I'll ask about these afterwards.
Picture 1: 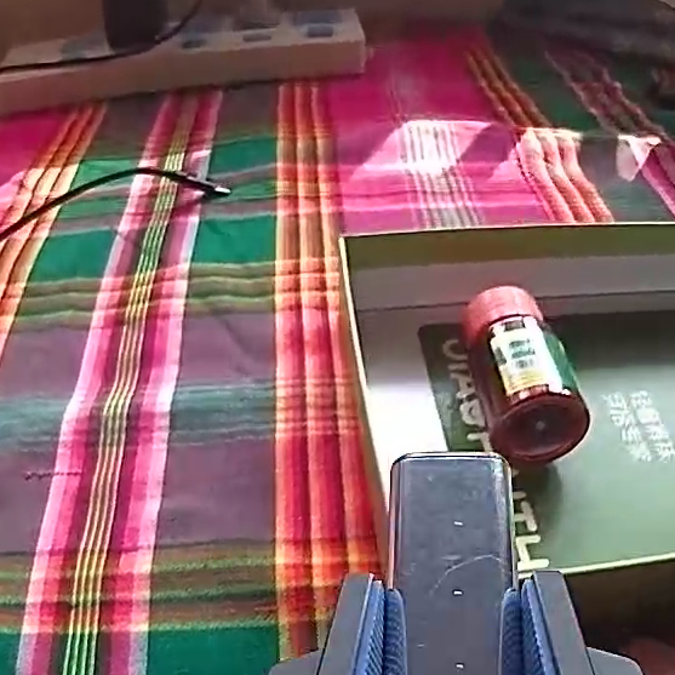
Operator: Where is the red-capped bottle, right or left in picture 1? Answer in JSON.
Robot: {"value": "right"}
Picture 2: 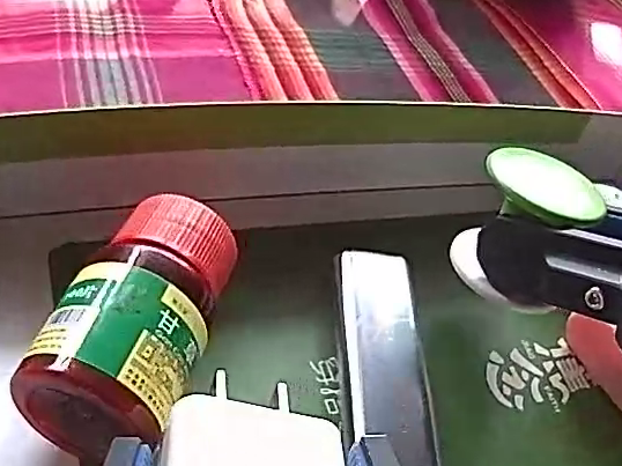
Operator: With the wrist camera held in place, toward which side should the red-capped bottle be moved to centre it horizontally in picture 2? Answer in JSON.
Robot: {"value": "right"}
